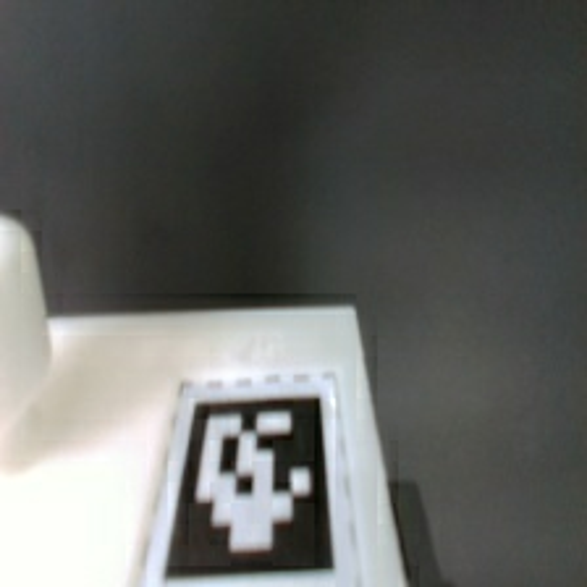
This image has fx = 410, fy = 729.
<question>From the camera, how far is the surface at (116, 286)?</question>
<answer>13.5 centimetres</answer>
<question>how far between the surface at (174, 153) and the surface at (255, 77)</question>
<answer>2.8 centimetres</answer>
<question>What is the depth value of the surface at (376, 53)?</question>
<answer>11.5 centimetres</answer>
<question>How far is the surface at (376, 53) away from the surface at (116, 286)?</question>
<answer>9.0 centimetres</answer>
